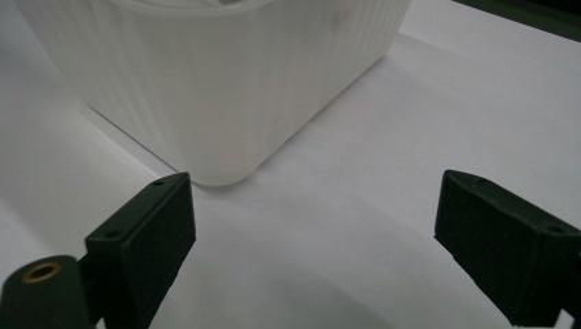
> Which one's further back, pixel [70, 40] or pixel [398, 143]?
pixel [398, 143]
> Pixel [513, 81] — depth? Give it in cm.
about 27.2 cm
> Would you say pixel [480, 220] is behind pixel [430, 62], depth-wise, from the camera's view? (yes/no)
no
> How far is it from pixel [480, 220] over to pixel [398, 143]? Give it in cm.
about 12.3 cm
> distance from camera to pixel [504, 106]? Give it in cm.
about 24.4 cm
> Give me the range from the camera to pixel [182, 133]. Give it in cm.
about 11.9 cm
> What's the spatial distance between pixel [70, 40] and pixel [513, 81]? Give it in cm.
about 33.3 cm
